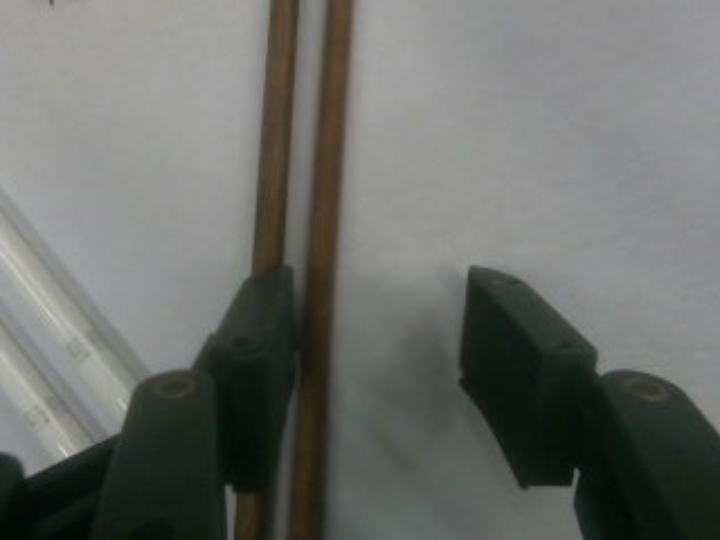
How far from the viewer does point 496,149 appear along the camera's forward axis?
113 millimetres

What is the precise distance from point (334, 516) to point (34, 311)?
0.09m

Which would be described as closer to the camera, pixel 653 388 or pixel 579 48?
pixel 653 388

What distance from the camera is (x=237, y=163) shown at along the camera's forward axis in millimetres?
113

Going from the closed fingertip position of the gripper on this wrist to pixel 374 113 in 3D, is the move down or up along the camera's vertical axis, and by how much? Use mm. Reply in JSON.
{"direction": "up", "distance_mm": 42}

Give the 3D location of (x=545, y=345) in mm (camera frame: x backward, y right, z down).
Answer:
(-71, 26, 11)

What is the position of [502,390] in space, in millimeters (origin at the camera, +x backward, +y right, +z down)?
(-81, 23, 20)

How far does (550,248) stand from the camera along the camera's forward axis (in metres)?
0.11

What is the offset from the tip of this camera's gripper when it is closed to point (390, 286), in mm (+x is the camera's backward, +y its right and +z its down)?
(-2, 4, -3)

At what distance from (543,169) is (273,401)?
80 millimetres

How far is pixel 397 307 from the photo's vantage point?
115mm

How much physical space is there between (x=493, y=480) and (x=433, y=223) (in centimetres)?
6.2

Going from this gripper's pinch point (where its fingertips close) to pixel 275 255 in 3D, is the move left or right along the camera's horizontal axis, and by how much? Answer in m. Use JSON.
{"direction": "left", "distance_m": 0.023}

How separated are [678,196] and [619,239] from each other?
16mm

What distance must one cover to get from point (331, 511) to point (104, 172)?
98mm

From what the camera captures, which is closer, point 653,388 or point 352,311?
point 653,388

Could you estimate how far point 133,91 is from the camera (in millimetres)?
112

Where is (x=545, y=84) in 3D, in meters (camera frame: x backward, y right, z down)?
(-0.112, 0.042, -0.042)

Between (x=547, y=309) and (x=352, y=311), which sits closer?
(x=547, y=309)

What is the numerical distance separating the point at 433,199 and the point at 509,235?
0.064 ft

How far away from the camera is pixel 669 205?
11.4 cm

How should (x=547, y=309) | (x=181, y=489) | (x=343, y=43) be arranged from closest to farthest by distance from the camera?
(x=181, y=489) → (x=547, y=309) → (x=343, y=43)

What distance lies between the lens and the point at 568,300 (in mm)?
115

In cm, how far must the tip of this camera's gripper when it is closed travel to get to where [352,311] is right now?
0.6

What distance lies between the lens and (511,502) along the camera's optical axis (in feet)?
0.39

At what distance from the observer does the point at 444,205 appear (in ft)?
0.37

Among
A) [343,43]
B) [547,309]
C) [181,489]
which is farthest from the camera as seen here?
[343,43]
